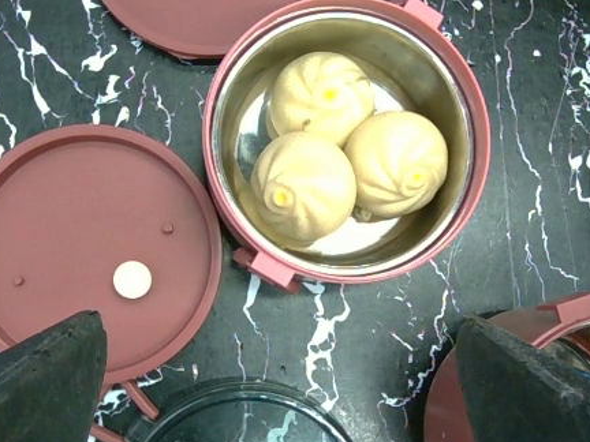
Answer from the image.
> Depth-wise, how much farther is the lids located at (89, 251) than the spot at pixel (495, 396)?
~212 millimeters
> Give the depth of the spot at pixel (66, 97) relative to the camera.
~343 millimeters
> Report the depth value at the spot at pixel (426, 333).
~356 millimeters
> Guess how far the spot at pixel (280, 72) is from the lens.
~332 millimeters
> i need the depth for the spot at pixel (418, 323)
~356 millimeters
